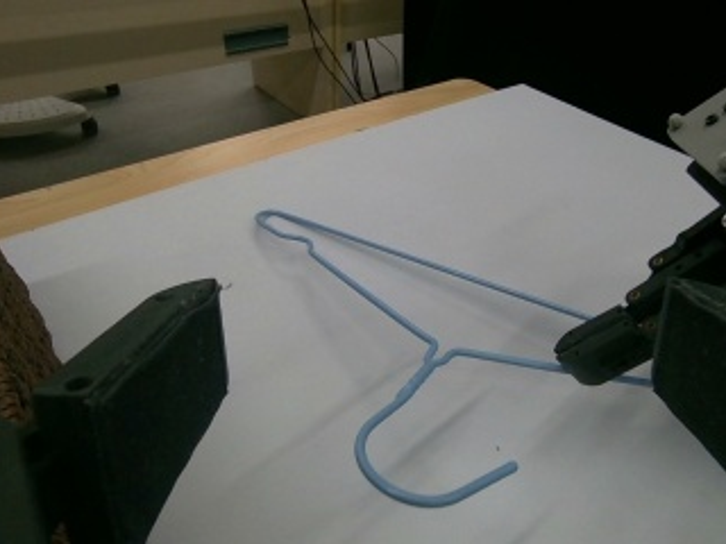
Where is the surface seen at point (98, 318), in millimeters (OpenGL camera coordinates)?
(-167, -29, -320)

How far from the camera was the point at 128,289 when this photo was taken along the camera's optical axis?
0.342m

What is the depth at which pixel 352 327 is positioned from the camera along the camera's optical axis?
32.2cm

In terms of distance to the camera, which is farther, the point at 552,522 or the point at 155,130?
the point at 155,130

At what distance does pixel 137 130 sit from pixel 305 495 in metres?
1.793

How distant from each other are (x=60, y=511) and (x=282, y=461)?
7.97 inches

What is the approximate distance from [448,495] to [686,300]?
19.3 cm

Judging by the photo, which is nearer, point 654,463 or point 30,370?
point 30,370

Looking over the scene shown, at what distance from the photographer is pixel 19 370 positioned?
0.522 ft

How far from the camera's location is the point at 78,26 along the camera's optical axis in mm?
1203

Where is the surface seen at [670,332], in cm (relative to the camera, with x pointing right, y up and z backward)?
(5.5, -1.1, -8.5)

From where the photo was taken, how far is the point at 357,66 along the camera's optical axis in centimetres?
183.8

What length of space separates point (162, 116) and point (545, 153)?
65.96 inches

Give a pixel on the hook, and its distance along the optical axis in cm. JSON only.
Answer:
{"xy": [423, 499], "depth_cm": 23.9}

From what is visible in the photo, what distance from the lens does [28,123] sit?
1.562m

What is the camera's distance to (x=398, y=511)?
0.771 ft

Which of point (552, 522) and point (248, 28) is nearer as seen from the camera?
point (552, 522)

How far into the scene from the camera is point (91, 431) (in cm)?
5.9
